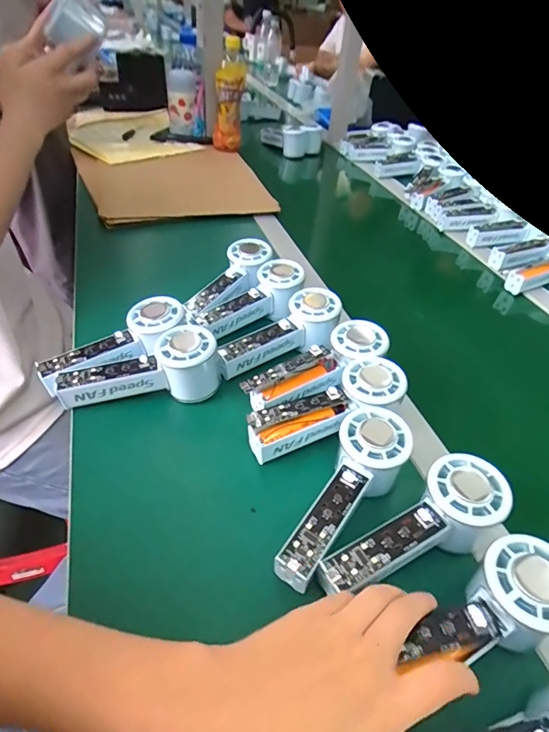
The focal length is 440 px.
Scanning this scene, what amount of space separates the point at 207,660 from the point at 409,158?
1.101 m

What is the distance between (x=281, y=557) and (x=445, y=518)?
12.0 cm

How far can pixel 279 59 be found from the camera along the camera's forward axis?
1.993 meters

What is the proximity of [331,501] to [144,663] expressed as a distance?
16.6 centimetres

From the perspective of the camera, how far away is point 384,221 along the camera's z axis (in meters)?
1.337

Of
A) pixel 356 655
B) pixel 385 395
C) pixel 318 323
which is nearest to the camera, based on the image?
pixel 356 655

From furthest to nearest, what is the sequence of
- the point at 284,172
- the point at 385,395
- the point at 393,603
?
the point at 284,172
the point at 385,395
the point at 393,603

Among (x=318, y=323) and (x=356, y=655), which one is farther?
(x=318, y=323)

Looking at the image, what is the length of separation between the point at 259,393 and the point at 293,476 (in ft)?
0.368

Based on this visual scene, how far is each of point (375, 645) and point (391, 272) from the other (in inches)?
50.56

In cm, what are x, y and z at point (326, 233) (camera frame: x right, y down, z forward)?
(16.4, -41.9, 138.0)

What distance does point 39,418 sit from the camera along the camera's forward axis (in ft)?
2.119

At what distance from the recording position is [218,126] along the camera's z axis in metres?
1.072

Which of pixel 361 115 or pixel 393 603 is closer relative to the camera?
pixel 393 603

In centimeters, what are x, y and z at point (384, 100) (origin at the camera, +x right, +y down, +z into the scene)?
(32.2, -77.8, 127.9)

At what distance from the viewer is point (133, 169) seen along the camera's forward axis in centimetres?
95.4

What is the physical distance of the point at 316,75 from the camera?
1.827 m

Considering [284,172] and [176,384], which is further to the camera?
[284,172]

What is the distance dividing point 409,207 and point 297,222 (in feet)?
1.696

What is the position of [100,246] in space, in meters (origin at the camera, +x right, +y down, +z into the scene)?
(-0.300, -0.206, 0.754)

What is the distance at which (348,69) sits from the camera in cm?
115.8

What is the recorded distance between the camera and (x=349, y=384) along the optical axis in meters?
0.403

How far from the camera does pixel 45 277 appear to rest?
106.7cm
